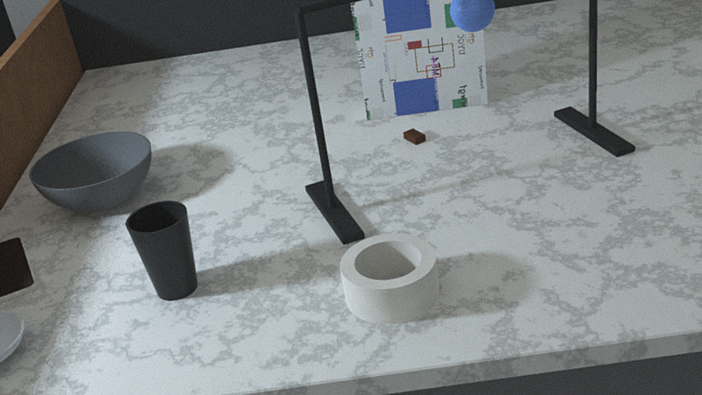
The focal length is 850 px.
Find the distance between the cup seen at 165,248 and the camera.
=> 98.5 centimetres.
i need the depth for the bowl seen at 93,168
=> 133.1 centimetres.
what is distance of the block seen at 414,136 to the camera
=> 129.2 centimetres.
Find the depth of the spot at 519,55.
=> 154.3 centimetres.
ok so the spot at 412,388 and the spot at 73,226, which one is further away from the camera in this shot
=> The spot at 73,226.
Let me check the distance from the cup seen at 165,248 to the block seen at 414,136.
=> 46.3 centimetres.
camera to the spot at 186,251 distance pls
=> 100.7 centimetres.
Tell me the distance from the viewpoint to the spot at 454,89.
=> 137.0 centimetres.
